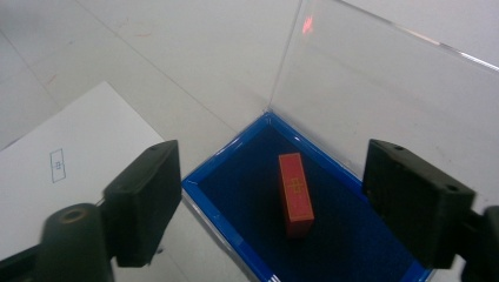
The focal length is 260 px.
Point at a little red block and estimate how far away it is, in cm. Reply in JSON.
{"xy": [294, 194], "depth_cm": 11.3}
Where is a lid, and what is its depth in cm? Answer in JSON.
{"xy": [381, 95], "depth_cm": 20.7}
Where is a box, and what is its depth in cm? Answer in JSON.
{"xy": [247, 176], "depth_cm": 16.5}
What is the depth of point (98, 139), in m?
0.21
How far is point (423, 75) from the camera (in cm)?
21.4
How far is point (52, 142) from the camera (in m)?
0.21
